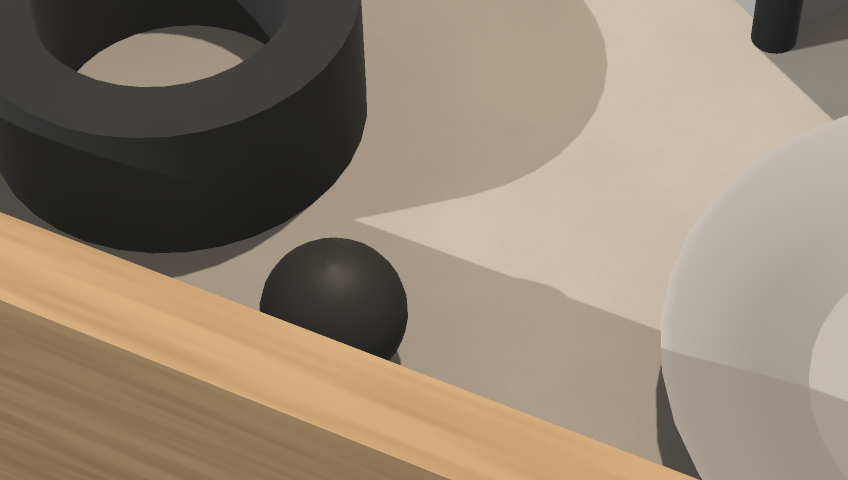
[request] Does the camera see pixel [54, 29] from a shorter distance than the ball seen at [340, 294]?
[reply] no
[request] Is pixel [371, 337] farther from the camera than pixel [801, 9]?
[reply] no
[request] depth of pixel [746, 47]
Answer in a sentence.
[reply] The distance between the lens and pixel [746, 47] is 25.1 inches.
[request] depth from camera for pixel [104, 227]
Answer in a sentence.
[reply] The camera sees pixel [104, 227] at a depth of 22.9 inches.
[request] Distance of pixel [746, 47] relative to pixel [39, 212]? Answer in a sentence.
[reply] A string stretched from pixel [39, 212] to pixel [746, 47] would measure 8.8 inches.
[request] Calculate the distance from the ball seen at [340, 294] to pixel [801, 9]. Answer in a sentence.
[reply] distance from the ball seen at [340, 294] to pixel [801, 9] is roughly 7.5 inches
